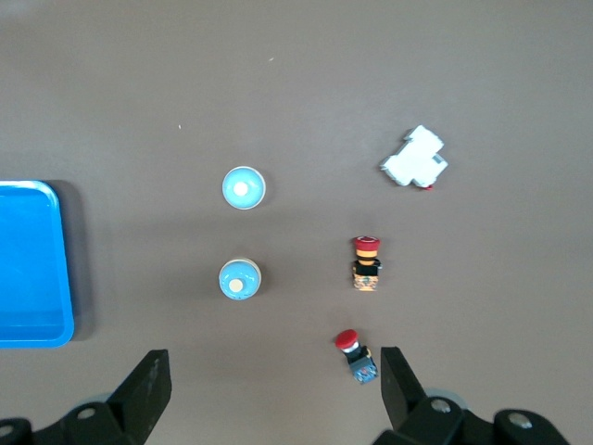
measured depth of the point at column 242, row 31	20.1 inches
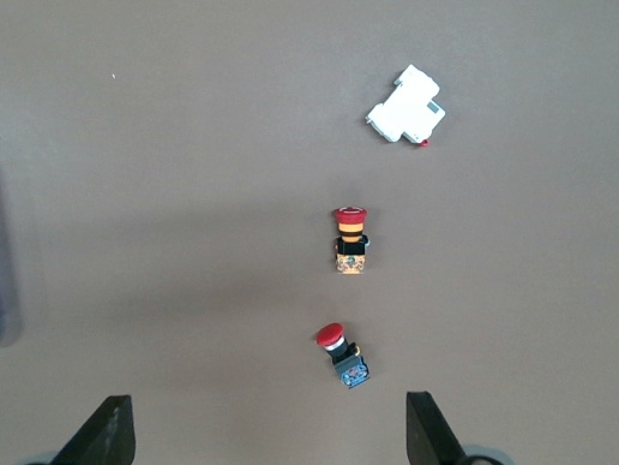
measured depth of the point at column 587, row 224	22.6 inches
